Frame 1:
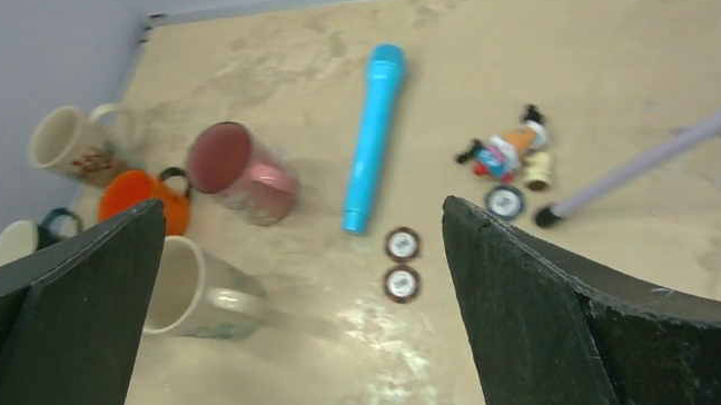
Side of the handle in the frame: left.
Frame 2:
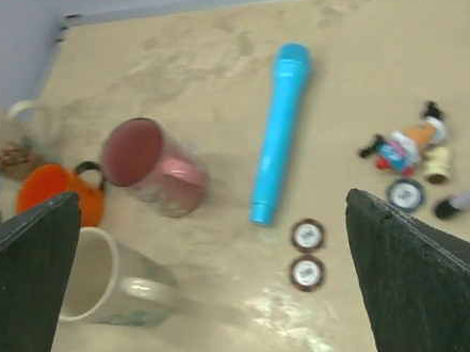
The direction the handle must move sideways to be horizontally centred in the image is right.
